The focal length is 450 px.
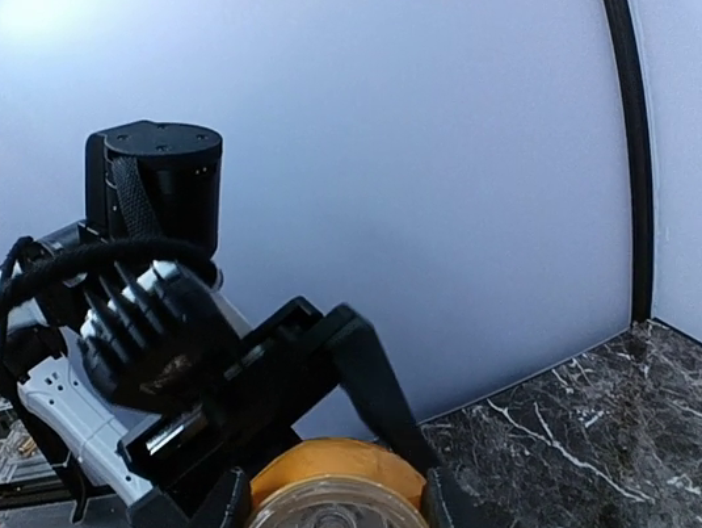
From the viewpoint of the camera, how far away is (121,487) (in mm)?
350

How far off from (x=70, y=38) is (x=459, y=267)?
1.901 ft

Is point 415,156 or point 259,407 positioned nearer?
point 259,407

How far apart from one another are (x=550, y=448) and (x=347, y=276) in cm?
34.4

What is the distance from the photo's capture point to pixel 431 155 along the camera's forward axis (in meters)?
0.553

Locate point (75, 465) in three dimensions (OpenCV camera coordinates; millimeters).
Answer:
(-417, 308, 548)

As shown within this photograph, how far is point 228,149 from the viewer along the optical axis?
493 mm

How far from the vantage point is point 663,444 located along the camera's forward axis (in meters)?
0.433

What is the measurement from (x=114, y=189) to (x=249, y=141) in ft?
1.117

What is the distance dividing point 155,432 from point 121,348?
8.5 cm

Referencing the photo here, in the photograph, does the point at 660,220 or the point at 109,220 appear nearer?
the point at 109,220

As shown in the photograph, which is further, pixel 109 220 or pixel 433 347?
pixel 433 347

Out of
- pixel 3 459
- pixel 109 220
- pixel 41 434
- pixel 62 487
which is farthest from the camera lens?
pixel 3 459

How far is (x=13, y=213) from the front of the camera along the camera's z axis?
0.444m

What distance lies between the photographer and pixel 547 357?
2.295ft

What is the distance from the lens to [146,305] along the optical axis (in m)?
0.094

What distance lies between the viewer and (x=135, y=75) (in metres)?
0.440

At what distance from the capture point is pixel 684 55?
475 mm

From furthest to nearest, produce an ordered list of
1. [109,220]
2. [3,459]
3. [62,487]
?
[3,459] → [62,487] → [109,220]

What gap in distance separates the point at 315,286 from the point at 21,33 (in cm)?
49.3

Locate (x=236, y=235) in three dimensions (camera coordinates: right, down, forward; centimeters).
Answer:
(-13.6, -3.4, 52.3)

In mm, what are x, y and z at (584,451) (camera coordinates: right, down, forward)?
(292, 231, 475)

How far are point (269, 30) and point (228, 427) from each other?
45.1cm
